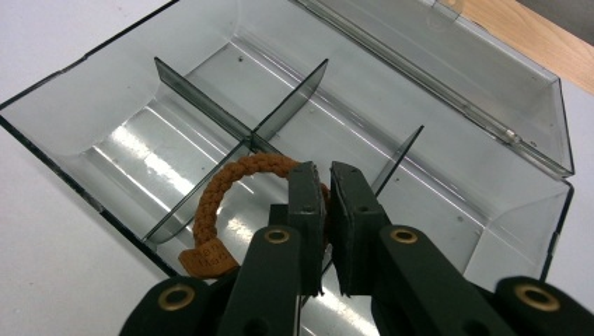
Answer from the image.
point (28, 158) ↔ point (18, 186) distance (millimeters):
14
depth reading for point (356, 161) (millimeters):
162
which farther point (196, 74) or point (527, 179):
point (196, 74)
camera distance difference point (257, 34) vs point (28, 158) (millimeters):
43
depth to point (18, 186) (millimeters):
132
